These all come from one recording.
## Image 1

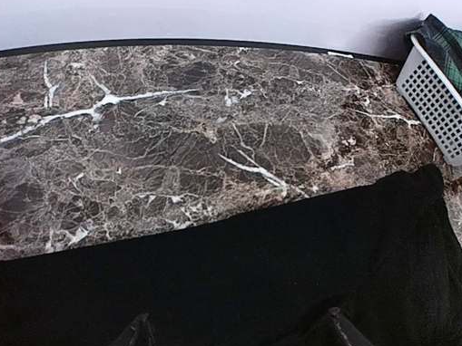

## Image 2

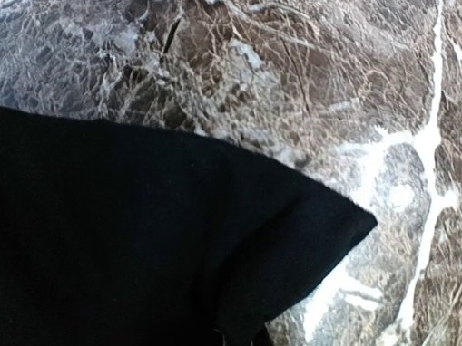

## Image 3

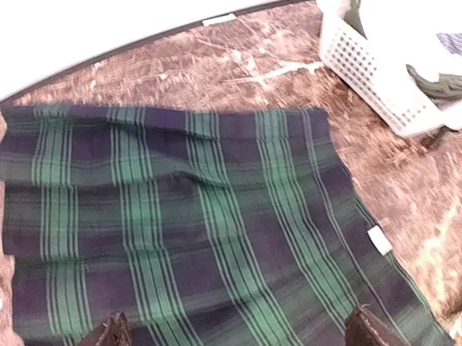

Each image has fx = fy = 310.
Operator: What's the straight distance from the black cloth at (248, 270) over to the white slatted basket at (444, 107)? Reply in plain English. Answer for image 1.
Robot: Roughly 41.8 cm in a straight line.
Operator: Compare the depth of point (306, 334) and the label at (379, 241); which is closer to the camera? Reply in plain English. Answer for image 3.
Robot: Pretty sure it's point (306, 334).
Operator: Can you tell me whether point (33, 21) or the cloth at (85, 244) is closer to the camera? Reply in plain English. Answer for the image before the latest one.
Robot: It looks like the cloth at (85, 244) is nearer.
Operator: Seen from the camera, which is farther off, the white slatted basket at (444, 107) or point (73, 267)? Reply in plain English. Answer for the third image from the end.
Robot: It would be the white slatted basket at (444, 107).
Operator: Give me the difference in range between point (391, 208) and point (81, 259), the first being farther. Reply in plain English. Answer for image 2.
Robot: Point (391, 208) is 2.3 cm farther back.
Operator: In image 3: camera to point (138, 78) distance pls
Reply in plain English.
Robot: 38.1 cm or so.
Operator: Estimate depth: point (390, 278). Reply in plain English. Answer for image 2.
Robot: 10.7 cm from the camera.
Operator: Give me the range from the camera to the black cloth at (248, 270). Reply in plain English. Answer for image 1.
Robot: That's 27.1 cm.
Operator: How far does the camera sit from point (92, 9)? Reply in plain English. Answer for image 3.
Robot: 33.6 cm, roughly.
